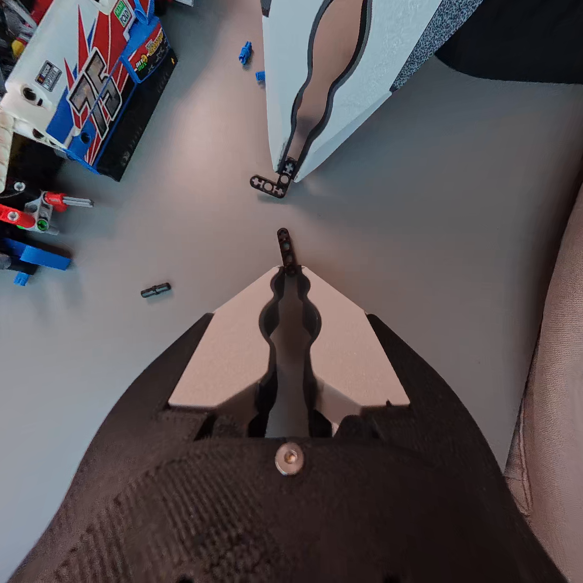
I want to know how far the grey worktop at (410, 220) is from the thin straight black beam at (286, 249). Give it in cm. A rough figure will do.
Straight line: 9 centimetres.
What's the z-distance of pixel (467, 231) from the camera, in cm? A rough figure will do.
16 centimetres from the camera.
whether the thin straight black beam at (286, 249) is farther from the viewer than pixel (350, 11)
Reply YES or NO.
NO.
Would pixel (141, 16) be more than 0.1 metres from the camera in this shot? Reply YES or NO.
YES.
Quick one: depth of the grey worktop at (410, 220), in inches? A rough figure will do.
Its depth is about 6 inches.
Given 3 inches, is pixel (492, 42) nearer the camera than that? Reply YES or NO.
NO.
